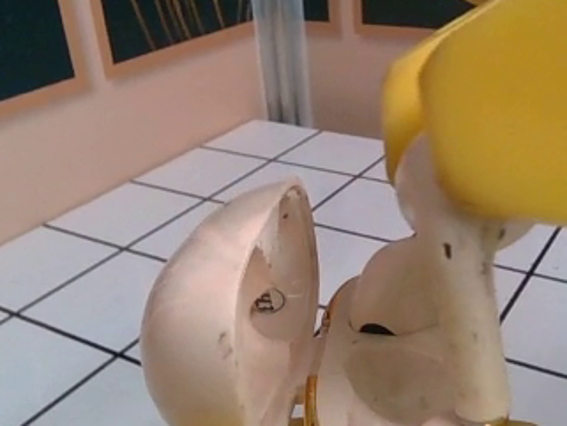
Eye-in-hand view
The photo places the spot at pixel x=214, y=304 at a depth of 2.7 inches.
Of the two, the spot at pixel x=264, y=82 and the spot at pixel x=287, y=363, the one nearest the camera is the spot at pixel x=287, y=363.
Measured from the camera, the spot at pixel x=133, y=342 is 18.2 inches away.
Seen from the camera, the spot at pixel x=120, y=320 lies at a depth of 19.2 inches.
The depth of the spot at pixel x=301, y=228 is 3.8 inches.
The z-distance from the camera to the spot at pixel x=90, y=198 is 26.4 inches.
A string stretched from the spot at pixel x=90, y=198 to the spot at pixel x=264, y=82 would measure 10.8 inches.
